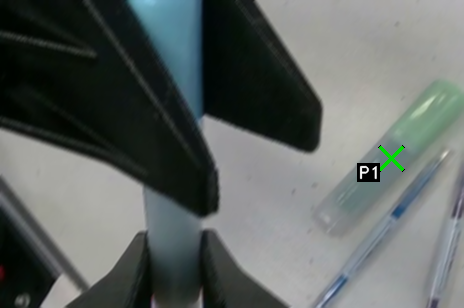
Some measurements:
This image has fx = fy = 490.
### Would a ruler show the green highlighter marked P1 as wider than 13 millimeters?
Yes.

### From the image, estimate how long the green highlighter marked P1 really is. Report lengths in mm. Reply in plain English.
From one end to the other, the green highlighter marked P1 is roughly 120 millimeters.

